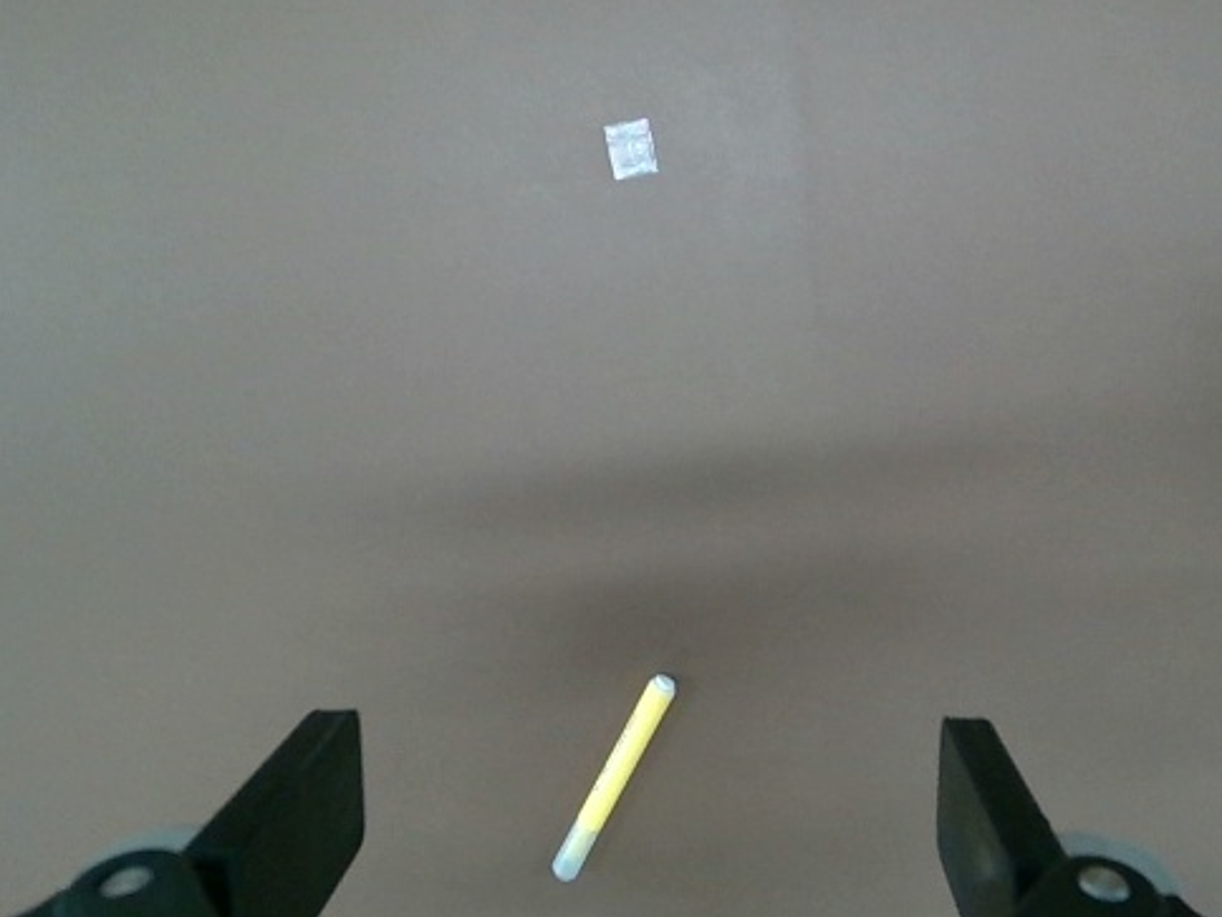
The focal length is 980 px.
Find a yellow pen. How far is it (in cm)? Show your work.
Pixel: (612, 776)
Opposite edges: (561, 880), (666, 678)
Span in the image = √((666 - 561)² + (880 - 678)²) = 228 px
Real span ≈ 13.7 cm
Depth = focal length · real span / span in the image = 980 · 13.7 / 228 = 58.9 cm
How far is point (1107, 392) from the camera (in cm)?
54.3
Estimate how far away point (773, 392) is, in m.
0.543
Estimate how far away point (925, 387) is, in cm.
54.3
